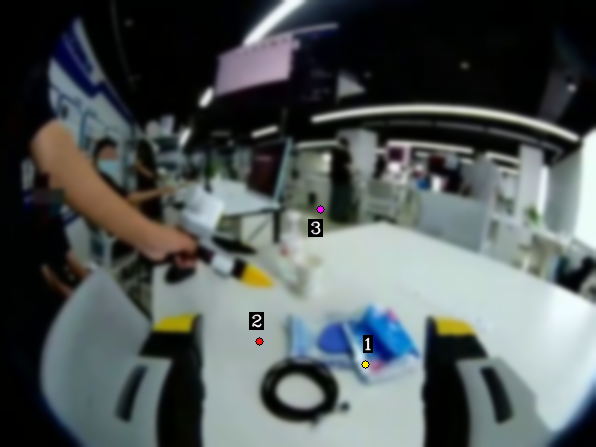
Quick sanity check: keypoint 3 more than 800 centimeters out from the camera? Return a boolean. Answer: false
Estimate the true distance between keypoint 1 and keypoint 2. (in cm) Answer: 18.8
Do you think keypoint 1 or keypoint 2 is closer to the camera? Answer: keypoint 1
